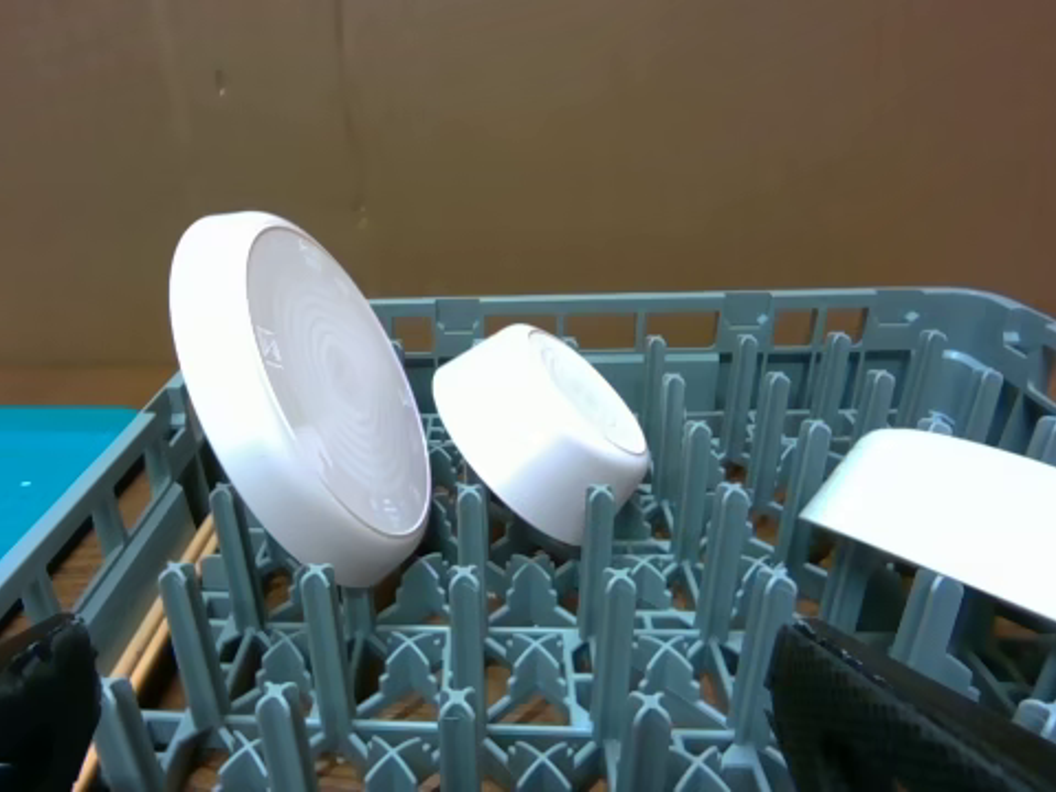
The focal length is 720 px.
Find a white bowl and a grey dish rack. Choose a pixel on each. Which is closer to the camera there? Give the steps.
White bowl: pixel (291, 366), depth ≈ 28.6 cm
Grey dish rack: pixel (619, 634), depth ≈ 24.7 cm
Depths: 24.7 < 28.6
Closer to the camera: grey dish rack
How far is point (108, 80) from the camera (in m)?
0.56
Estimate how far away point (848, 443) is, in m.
0.45
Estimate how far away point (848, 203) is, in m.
0.54
